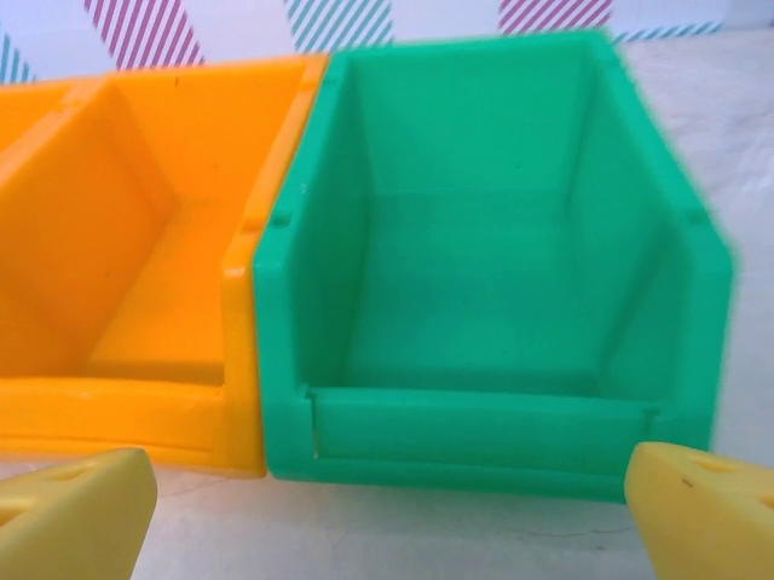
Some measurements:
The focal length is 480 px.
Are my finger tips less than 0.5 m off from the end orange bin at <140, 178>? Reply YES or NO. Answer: YES.
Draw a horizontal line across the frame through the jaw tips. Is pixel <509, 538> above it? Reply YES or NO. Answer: NO.
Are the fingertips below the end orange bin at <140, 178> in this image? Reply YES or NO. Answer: YES.
